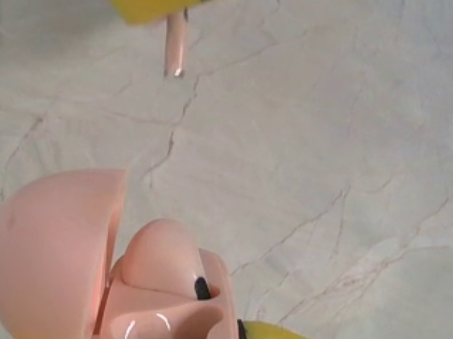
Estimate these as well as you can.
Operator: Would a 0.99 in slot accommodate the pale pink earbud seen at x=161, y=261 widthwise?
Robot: yes
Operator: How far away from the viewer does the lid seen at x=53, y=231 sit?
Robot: The estimated depth of the lid seen at x=53, y=231 from the camera is 7.1 cm.
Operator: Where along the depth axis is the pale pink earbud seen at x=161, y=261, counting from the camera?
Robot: Measured from the camera, the pale pink earbud seen at x=161, y=261 is 8.5 cm away.
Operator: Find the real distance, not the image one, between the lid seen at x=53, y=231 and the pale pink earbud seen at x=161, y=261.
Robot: The distance of the lid seen at x=53, y=231 from the pale pink earbud seen at x=161, y=261 is about 2.1 cm.
